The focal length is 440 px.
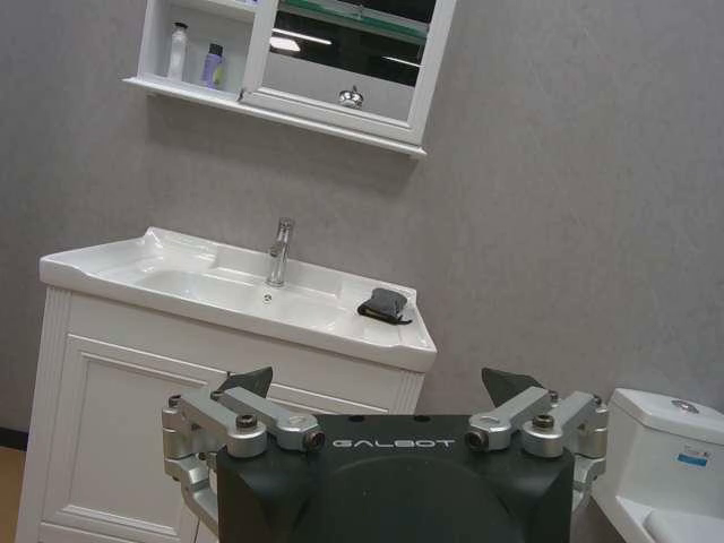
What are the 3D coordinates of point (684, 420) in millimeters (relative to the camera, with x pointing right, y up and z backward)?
(899, -400, -1196)

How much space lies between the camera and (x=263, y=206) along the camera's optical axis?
129.2 centimetres

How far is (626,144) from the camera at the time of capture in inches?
48.35

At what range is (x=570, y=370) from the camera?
1.350m

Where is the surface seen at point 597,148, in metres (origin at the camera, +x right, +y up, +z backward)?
(0.679, 0.354, -1.233)

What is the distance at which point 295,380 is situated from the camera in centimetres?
87.6

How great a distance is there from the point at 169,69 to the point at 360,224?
69.4cm

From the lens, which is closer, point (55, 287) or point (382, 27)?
point (55, 287)

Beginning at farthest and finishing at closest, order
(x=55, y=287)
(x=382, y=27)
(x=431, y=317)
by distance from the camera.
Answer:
1. (x=431, y=317)
2. (x=382, y=27)
3. (x=55, y=287)

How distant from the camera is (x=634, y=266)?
1.285m

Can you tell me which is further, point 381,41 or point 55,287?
point 381,41

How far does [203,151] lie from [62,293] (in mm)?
580

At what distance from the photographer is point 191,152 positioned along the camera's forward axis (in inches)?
50.00

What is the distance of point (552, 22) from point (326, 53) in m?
0.618

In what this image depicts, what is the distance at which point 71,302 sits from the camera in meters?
0.870

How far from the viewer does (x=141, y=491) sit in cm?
93.5

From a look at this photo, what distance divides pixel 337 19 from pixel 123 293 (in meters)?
0.838

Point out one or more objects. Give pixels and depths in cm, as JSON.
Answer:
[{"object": "white washbasin", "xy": [103, 270], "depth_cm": 94.4}, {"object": "cabinet", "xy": [258, 57], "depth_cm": 111.5}, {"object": "dark towel", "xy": [385, 303], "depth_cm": 118.3}]
